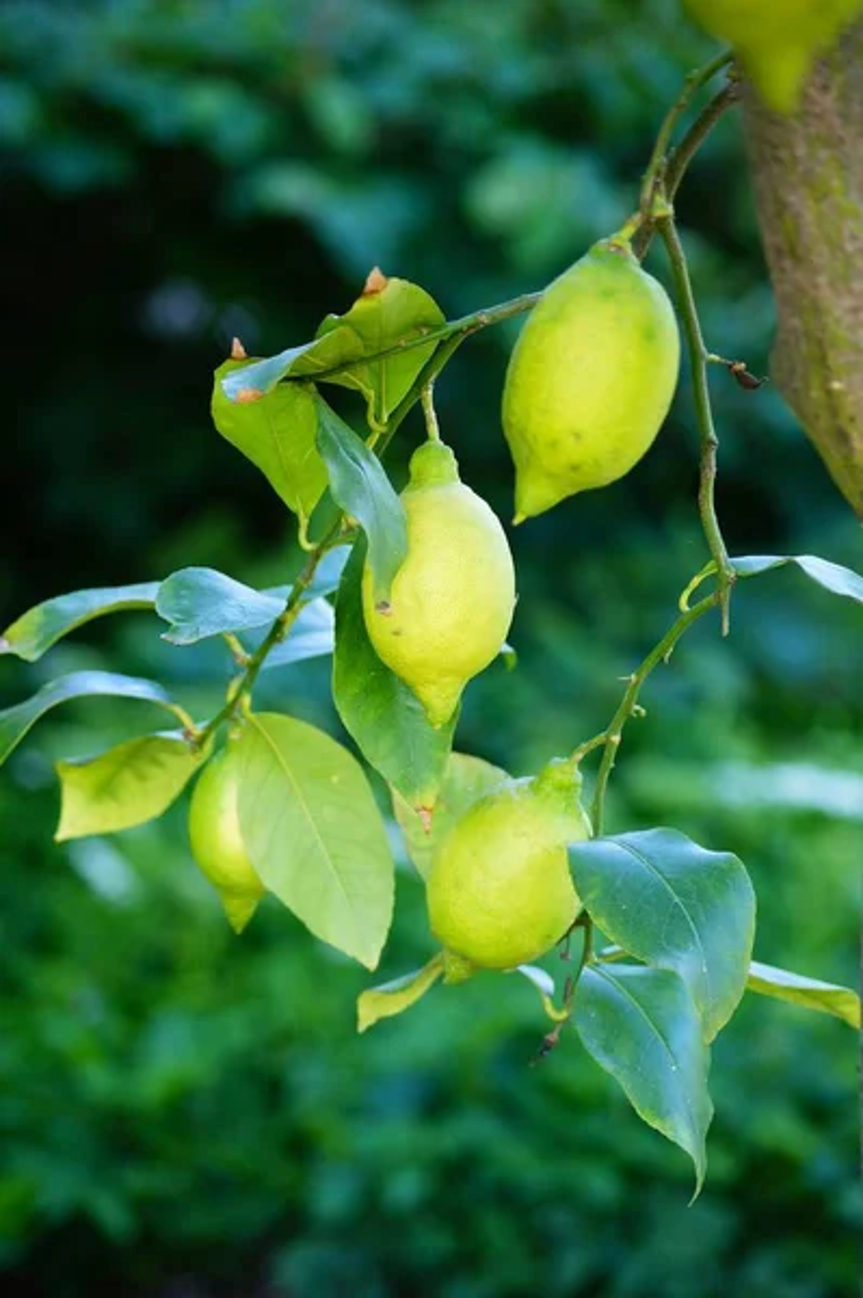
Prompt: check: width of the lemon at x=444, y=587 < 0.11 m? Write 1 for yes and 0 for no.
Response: 1

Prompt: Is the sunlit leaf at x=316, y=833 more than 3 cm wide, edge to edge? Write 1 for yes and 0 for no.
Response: 1

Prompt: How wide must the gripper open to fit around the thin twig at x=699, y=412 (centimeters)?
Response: 0.6 cm

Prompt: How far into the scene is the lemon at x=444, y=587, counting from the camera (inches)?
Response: 31.2 in

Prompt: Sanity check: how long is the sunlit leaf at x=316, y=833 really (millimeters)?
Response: 97 mm

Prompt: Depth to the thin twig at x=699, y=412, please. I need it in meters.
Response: 0.849 m

